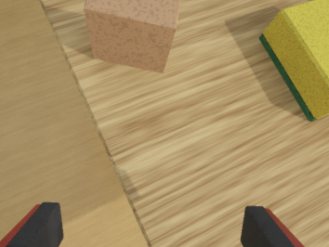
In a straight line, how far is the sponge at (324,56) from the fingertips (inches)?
7.5
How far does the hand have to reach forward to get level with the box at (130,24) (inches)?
2.9
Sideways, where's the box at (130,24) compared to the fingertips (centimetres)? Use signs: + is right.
-1.5
